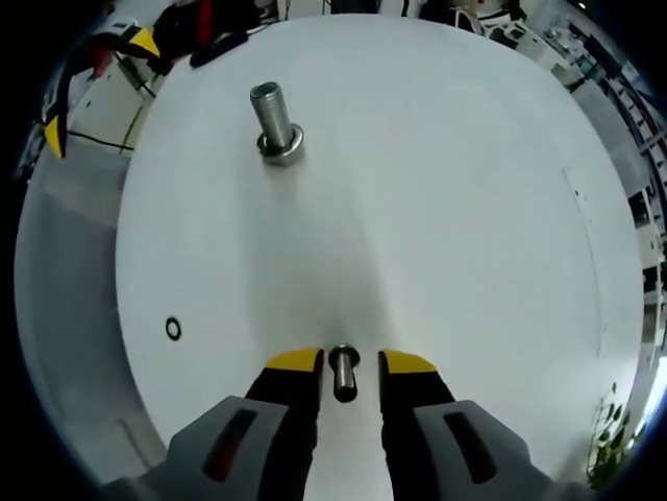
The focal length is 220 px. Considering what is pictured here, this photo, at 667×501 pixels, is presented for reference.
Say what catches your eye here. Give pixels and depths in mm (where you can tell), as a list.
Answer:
- washer (174, 328): 133 mm
- small bolt (343, 378)

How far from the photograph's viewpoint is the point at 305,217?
0.15m

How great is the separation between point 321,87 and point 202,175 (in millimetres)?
146

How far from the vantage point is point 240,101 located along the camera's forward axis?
0.18m

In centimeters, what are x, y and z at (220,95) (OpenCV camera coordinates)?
(-14.2, -18.8, 18.1)

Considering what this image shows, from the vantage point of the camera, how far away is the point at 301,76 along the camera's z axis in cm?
18.4

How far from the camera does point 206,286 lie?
0.14 metres

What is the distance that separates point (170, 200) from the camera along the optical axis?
15.4cm

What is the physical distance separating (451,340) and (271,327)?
0.412 feet

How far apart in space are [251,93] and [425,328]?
7.34 inches

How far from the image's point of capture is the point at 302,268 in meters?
0.14

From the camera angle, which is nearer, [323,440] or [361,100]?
[323,440]

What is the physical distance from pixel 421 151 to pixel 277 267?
0.484 feet

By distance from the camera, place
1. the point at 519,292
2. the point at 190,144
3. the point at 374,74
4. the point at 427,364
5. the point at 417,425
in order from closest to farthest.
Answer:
1. the point at 417,425
2. the point at 427,364
3. the point at 519,292
4. the point at 190,144
5. the point at 374,74

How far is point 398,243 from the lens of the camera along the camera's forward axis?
0.487 feet

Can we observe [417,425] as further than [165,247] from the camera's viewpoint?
No

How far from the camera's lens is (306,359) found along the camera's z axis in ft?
0.30

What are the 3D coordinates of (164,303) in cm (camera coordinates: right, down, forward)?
(-14.6, 3.9, 13.7)
